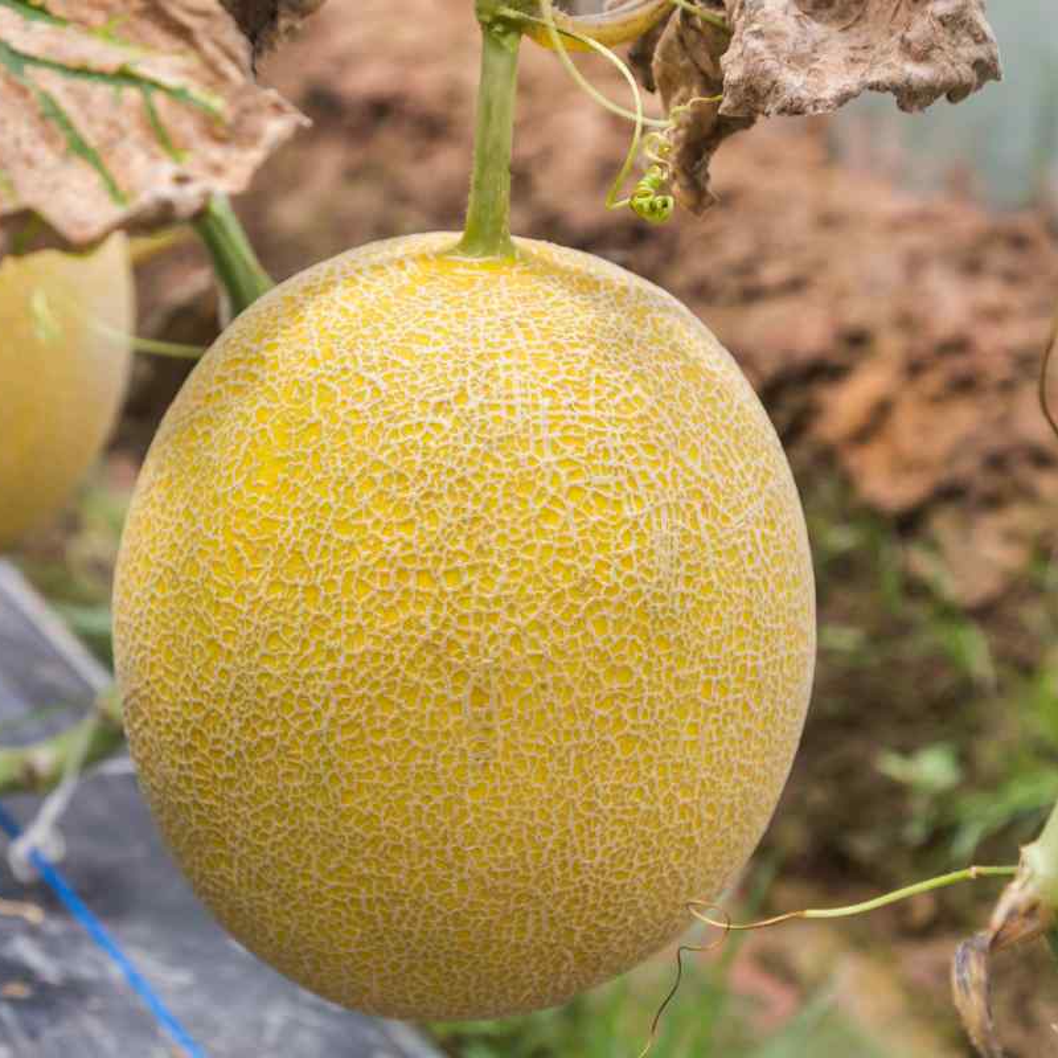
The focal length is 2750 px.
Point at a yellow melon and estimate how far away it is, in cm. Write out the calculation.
Pixel: (464, 628)
Edge pixels: (433, 1016), (496, 261)
Size in the image = √((496 − 433)² + (1016 − 261)²) = 758 px
True size ≈ 15.0 cm
Distance = focal length × true size / size in the image = 2750 × 15.0 / 758 = 54.4 cm
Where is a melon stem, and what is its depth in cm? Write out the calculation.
Pixel: (230, 254)
Edge pixels: (210, 196), (251, 303)
Size in the image = √((251 − 210)² + (303 − 196)²) = 115 px
True size ≈ 2.7 cm
Distance = focal length × true size / size in the image = 2750 × 2.7 / 115 = 64.6 cm
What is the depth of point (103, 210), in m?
0.540
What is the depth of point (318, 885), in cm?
55.2
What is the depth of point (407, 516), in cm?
53.4
